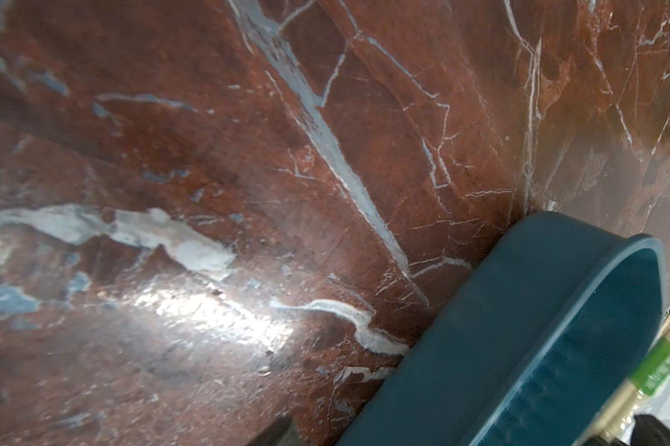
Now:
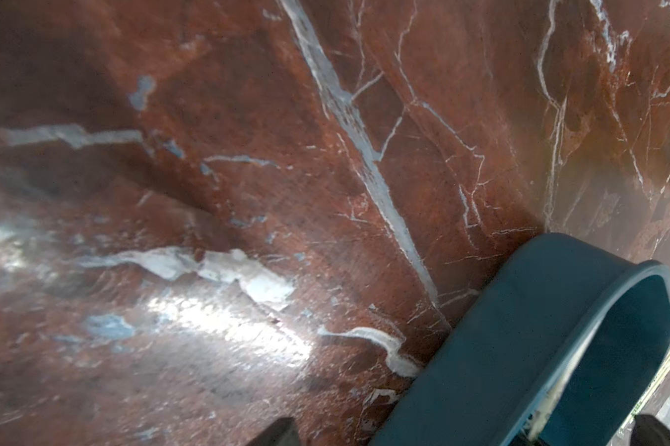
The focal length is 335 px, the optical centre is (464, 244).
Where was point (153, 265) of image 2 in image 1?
[49, 227]
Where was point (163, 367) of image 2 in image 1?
[83, 345]
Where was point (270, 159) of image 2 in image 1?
[184, 100]
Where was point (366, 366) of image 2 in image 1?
[333, 342]
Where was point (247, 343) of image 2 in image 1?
[185, 317]
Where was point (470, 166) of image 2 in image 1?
[433, 116]
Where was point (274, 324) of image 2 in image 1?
[216, 296]
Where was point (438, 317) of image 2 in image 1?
[411, 289]
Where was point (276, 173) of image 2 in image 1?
[194, 118]
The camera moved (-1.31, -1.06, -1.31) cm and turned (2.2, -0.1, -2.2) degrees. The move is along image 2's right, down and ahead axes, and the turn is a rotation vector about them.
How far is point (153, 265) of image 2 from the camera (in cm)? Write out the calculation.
Match in image 1: (49, 227)
Lens distortion: small
Corrected for the turn = (49, 227) rotated by (-2.2, 0.1, 2.2) degrees = (52, 224)
Shift in x = 52 - 153 = -101 px
Pixels from centre = 52 - 464 = -412 px
Depth = (focal length * move right - pixels from centre * move ahead) / shift = (335 * (-1.31) - (-412) * (-1.31)) / (-101) = (-438.85 - 539.72) / (-101) = -978.57 / (-101) = 9.7 cm
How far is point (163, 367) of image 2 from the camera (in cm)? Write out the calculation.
Match in image 1: (83, 345)
Lens distortion: small, but non-square pixels can throw off triangulation
Depth by eye ~ 10.9 cm
